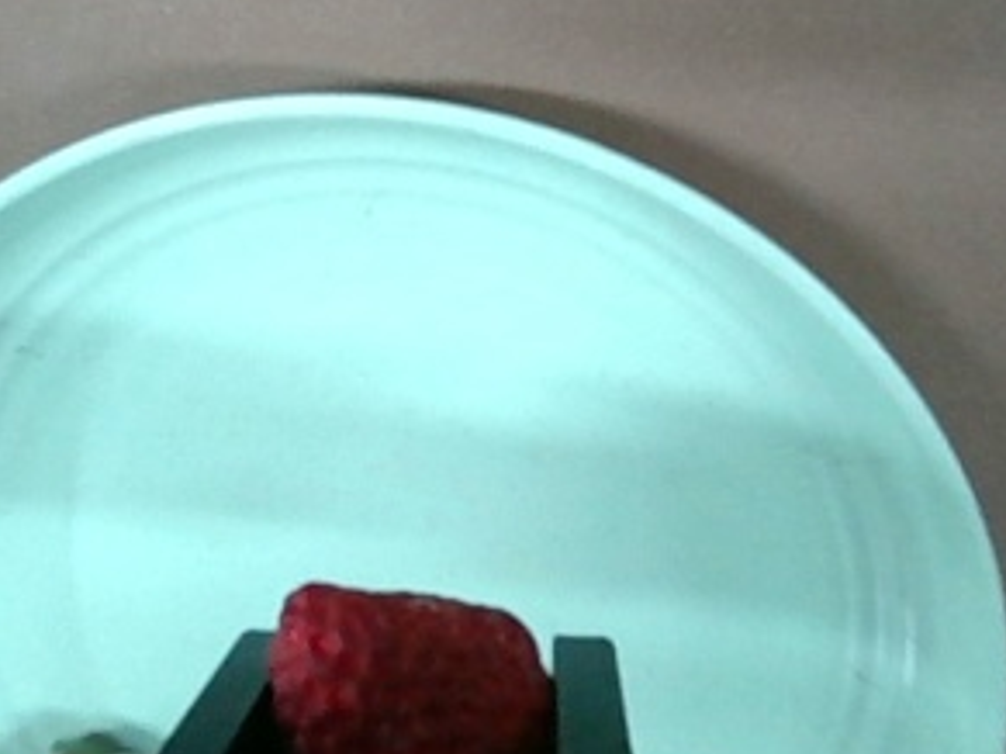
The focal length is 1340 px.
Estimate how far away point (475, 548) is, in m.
0.231
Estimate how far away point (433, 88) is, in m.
0.210
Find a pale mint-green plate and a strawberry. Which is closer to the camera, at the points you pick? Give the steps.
Pale mint-green plate: at (240, 351), depth: about 22.3 cm
Strawberry: at (409, 696), depth: about 12.9 cm
Comparison: 12.9 < 22.3
Answer: strawberry
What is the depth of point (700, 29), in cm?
20.3
